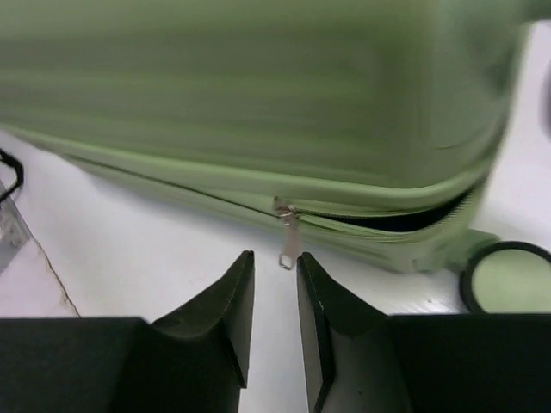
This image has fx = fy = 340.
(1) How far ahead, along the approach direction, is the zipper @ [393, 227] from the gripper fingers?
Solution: 17 millimetres.
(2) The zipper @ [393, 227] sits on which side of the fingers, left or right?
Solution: Right.
